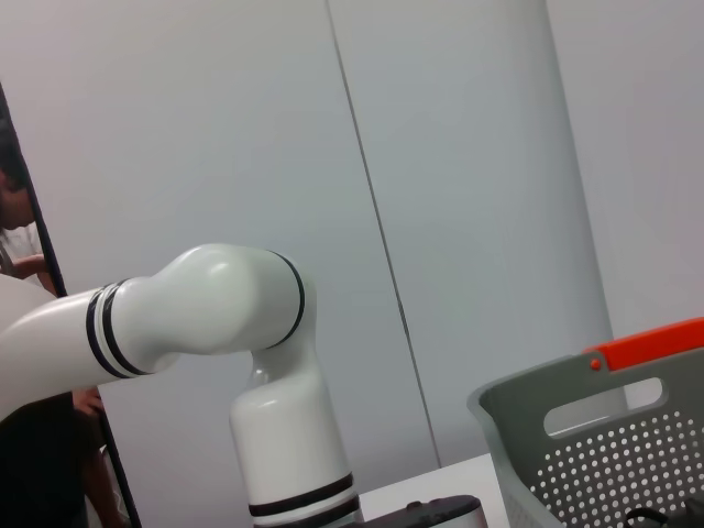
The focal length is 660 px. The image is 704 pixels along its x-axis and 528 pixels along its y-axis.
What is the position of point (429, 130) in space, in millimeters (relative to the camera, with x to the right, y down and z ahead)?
(88, -172, 836)

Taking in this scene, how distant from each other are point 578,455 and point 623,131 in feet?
1.27

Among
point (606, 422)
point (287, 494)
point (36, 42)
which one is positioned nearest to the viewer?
point (287, 494)

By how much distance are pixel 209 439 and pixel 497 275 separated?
1.403 ft

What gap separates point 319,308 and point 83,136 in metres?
0.35

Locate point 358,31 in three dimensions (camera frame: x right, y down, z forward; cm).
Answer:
(-0.1, -28.9, 81.7)

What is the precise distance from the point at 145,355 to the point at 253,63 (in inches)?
19.48

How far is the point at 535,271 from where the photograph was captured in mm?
870

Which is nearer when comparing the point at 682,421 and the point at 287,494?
the point at 287,494

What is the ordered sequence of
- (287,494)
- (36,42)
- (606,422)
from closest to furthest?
(287,494) < (606,422) < (36,42)

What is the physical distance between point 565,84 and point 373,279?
33.7 cm

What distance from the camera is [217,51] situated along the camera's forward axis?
0.81 meters

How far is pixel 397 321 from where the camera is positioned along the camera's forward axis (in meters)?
0.86

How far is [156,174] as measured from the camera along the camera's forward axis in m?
0.82

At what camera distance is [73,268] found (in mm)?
823

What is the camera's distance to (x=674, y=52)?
682 millimetres

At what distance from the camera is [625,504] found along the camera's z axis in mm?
567

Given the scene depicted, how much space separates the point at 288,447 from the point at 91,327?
147 millimetres

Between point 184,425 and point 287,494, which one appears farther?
point 184,425

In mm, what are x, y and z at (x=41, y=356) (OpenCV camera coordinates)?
(-207, 58, 438)

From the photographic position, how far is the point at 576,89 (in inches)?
31.58

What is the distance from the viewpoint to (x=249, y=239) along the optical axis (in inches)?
32.85
